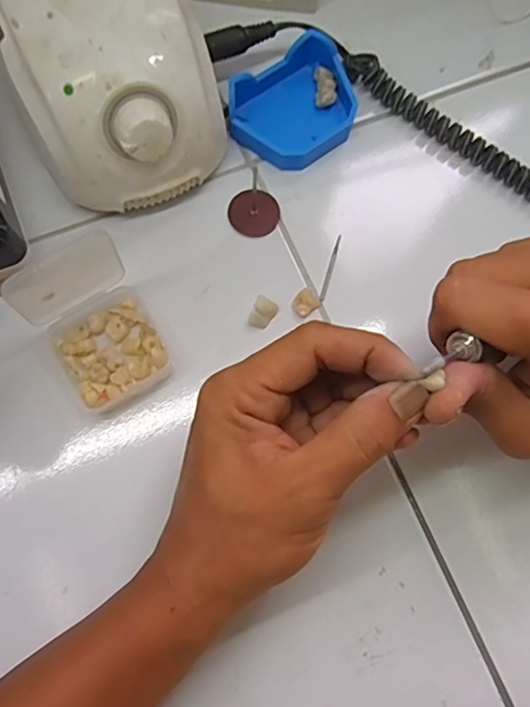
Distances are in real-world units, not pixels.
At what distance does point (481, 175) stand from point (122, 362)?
0.252 m

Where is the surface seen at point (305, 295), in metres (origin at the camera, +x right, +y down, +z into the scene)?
(0.023, -0.033, 0.313)

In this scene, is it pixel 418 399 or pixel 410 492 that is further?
pixel 410 492

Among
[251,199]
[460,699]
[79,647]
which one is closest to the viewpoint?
[79,647]

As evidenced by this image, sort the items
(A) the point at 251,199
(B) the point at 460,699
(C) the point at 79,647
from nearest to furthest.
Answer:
(C) the point at 79,647, (B) the point at 460,699, (A) the point at 251,199

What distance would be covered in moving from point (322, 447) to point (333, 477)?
0.039ft

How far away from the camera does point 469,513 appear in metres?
0.295

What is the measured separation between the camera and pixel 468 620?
0.926ft

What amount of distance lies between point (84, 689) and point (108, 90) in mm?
267

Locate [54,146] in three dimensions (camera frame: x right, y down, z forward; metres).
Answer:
(-0.110, -0.108, 0.286)

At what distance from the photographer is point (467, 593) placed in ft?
0.937

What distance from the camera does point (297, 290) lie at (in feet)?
1.055

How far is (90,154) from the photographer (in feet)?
0.930

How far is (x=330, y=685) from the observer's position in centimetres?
27.3

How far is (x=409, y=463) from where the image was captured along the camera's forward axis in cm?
30.1

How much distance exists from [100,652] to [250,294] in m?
0.196

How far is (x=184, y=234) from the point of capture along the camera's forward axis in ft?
1.057

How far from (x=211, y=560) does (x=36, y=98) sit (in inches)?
9.40

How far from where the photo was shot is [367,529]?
0.290 m

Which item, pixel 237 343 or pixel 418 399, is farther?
pixel 237 343

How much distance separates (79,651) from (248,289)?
0.201m

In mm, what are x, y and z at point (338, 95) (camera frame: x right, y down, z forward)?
(46, -163, 348)
